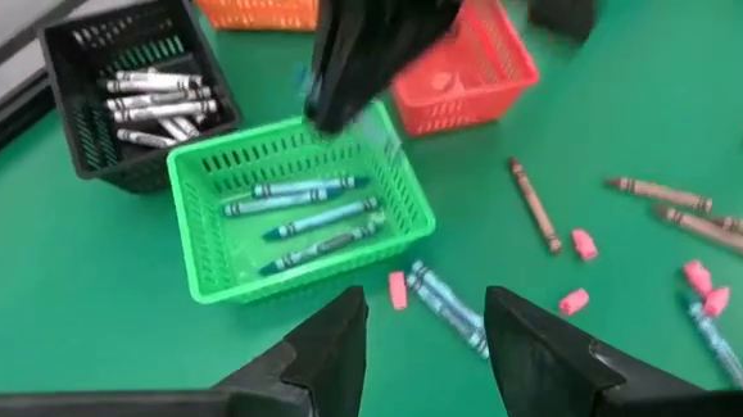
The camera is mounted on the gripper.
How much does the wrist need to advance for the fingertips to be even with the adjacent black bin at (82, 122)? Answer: 212 millimetres
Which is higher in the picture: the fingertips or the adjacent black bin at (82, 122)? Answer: the adjacent black bin at (82, 122)
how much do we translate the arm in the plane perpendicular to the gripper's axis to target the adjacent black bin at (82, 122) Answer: left by 233 millimetres, up by 30 millimetres
